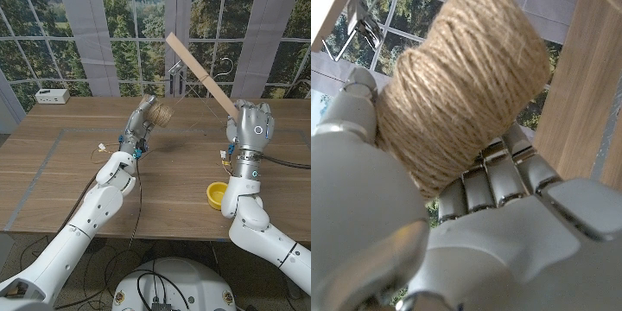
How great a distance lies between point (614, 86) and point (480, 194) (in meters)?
0.303

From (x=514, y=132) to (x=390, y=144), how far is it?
74mm

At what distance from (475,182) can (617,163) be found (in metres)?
0.225

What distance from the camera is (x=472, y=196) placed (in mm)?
107

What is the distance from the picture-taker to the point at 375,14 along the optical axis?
52.6 cm

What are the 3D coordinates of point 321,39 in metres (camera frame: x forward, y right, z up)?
(0.187, -0.150, 0.110)

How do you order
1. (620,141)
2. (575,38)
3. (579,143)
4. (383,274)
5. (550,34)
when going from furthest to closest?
(550,34), (575,38), (579,143), (620,141), (383,274)

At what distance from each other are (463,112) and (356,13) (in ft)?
0.561

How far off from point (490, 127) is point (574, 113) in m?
0.350

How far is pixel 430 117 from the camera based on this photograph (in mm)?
87

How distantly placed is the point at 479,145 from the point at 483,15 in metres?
0.052

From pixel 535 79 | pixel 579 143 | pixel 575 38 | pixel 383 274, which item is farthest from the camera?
pixel 575 38

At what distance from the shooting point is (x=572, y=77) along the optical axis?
444 mm

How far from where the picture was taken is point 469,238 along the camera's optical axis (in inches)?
2.53

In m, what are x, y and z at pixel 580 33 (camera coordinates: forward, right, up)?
(0.477, 0.258, 0.257)

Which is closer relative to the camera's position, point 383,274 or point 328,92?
point 383,274

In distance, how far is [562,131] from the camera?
1.350ft

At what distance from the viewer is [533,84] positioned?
0.097m

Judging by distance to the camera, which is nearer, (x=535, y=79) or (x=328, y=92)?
(x=535, y=79)

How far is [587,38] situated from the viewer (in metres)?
0.437

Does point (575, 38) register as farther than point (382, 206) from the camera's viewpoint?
Yes

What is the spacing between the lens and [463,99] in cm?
8.6

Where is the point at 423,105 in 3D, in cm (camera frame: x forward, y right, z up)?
(8.6, -2.0, 2.1)
